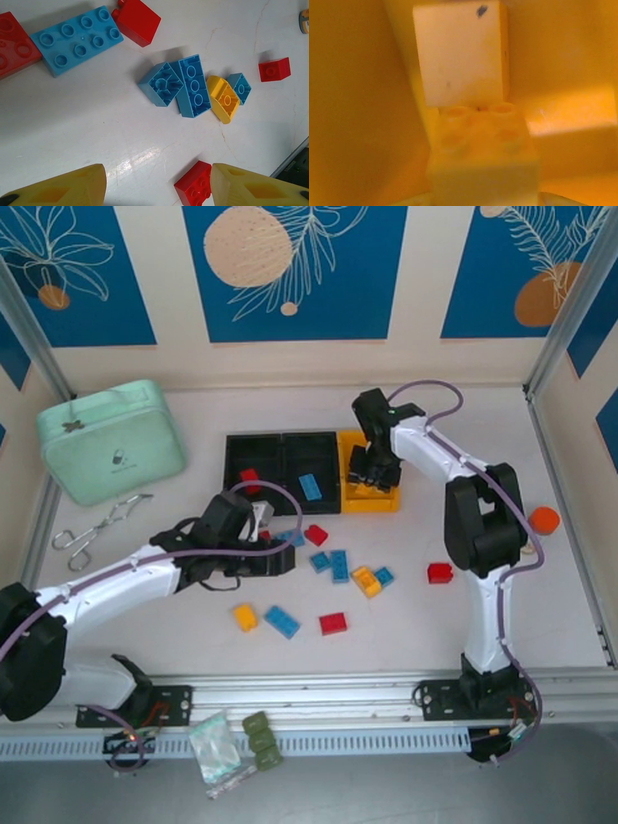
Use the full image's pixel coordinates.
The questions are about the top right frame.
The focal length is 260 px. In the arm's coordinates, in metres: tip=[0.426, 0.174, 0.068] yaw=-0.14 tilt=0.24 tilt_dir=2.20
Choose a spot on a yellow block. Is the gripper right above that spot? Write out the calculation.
Yellow block: pixel (484, 171)
Spot straight below the gripper: (489, 204)
Error right in the picture ≈ 0.002 m
Error up in the picture ≈ 0.022 m
Picture right, in the arm's axes = (cos(yaw), sin(yaw)) = (cos(-0.14), sin(-0.14)) = (0.990, -0.140)
Picture up, in the arm's axes = (-sin(yaw), cos(yaw)) = (0.140, 0.990)
Move = error right * picture right + error up * picture up = 0.002 * (0.990, -0.140) + 0.022 * (0.140, 0.990) = (0.005, 0.021) m
Goal = tip + move = (0.426, 0.174) + (0.005, 0.021) = (0.431, 0.195) m
Length of the move = sqrt(0.005^2 + 0.021^2) = 0.022 m
Lined up (within 0.02 m)? 0.022 >= 0.02, so no
